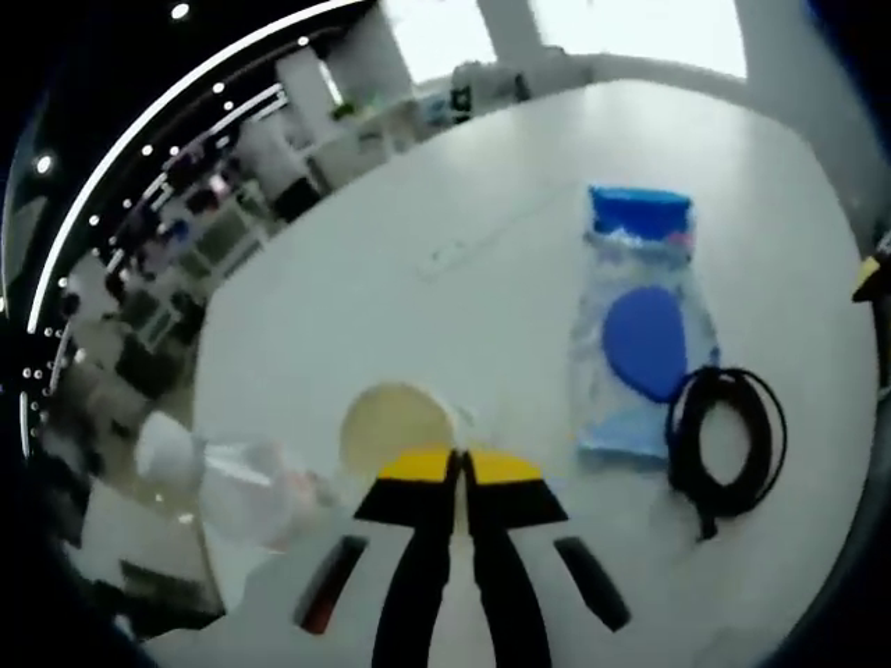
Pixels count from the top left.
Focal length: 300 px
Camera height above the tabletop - 21.0 cm
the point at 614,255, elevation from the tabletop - 1.5 cm
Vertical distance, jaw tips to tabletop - 8.8 cm
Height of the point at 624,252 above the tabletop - 1.8 cm
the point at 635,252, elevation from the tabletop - 1.9 cm
